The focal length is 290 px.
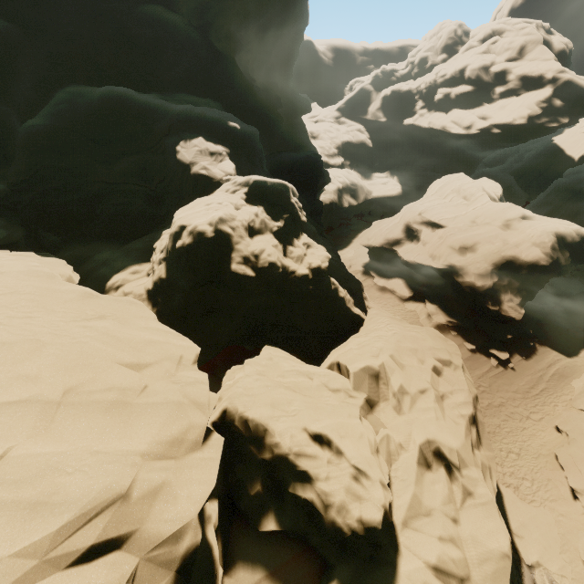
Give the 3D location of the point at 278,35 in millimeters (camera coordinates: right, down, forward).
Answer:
(-1429, -27738, 31531)

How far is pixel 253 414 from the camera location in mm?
8641

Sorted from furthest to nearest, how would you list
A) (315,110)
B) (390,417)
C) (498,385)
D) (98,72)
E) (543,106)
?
(315,110) > (543,106) > (98,72) > (498,385) > (390,417)

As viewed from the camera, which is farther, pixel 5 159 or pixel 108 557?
pixel 5 159

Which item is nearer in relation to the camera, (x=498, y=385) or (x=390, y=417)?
(x=390, y=417)

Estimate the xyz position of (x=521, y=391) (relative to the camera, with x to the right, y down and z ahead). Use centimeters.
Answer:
(1399, 609, 1780)

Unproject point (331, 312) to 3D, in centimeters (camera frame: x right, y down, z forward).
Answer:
(232, 120, 1705)

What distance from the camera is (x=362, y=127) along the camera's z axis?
5134 centimetres

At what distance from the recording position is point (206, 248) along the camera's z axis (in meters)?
12.0

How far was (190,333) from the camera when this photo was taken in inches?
564

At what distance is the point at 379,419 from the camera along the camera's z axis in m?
11.1

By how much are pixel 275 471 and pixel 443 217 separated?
25.2m

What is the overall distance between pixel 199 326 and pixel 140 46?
2620cm

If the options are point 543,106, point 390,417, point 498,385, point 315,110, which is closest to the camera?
point 390,417

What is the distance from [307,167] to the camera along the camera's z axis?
2794 cm

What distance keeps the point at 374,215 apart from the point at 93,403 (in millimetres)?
43731

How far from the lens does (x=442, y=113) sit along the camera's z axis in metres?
41.2

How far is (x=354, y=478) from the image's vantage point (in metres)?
8.41

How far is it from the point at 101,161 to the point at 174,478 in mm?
20526

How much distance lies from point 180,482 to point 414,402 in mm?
9168

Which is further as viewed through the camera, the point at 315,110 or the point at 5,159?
the point at 315,110

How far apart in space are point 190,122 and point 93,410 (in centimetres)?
2040

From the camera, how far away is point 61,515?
16.3 ft
